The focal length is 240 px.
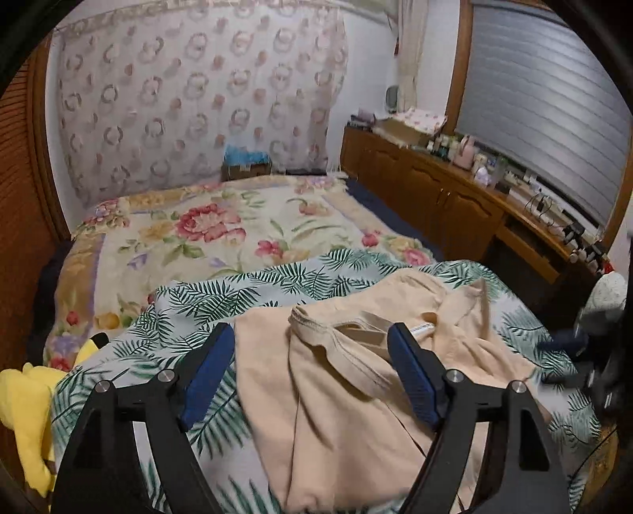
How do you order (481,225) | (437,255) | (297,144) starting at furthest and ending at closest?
(297,144), (481,225), (437,255)

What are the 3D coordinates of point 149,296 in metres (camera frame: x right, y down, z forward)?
(-0.420, 0.075, 0.545)

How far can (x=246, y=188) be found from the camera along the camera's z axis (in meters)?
1.11

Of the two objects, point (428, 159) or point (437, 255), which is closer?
point (437, 255)

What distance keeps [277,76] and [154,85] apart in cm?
86.4

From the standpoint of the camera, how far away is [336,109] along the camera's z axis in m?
1.72

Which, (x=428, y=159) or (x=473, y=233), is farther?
(x=428, y=159)

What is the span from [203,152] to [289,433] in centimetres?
181.9

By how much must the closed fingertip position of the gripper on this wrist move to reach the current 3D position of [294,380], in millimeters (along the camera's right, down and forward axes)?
(-12, 51, 44)

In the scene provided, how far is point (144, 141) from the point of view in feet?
4.05

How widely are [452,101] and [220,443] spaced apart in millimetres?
2126

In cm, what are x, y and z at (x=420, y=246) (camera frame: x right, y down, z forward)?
(43.8, -8.6, 90.9)

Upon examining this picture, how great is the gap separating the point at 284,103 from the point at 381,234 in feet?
4.32

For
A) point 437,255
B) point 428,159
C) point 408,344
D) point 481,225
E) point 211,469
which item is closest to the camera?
point 408,344

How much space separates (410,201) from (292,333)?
5.087ft

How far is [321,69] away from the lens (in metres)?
1.42

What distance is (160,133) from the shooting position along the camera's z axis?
49.49 inches

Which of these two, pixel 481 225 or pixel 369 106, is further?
pixel 369 106

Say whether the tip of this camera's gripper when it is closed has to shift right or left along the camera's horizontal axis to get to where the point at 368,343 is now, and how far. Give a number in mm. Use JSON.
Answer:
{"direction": "right", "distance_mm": 48}

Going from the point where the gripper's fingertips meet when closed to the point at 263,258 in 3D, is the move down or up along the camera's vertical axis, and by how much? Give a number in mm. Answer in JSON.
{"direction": "up", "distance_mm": 64}

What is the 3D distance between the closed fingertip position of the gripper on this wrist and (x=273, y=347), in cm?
8.2

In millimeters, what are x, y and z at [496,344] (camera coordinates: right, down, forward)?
(183, 75, 183)

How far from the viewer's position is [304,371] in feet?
0.58

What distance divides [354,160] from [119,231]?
1.79 meters

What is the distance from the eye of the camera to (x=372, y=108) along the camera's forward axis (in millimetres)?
1825

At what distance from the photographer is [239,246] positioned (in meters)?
0.76

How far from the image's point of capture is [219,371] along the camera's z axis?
0.10m
